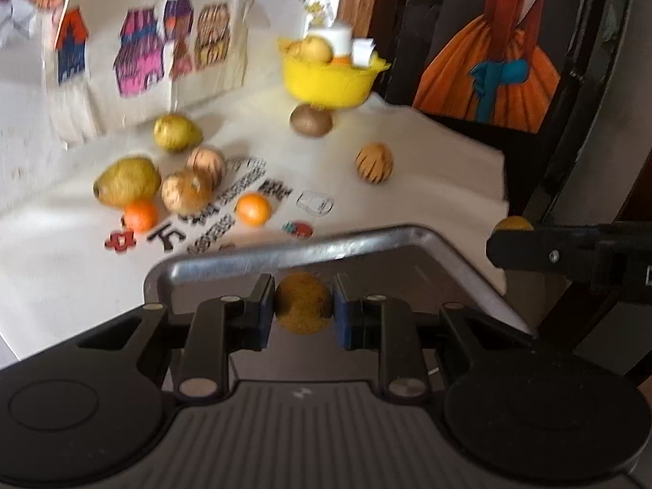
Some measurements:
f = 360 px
> The striped fruit located at <374, 163>: how wide?
About 1.9 inches
> The yellow bowl located at <328, 82> or the metal tray located at <299, 248>, farther from camera?
The yellow bowl
> Checking: how far is the round brown fruit located at <302, 308> from my camera right now?
About 5.3 inches
> Can you measure the round brown fruit located at <302, 308> to the striped fruit located at <374, 163>?
About 13.2 inches
> How far are the yellow bowl located at <328, 82> and the metal tray located at <299, 248> from each other?
About 14.3 inches
> depth of the striped fruit located at <374, 163>
About 17.5 inches
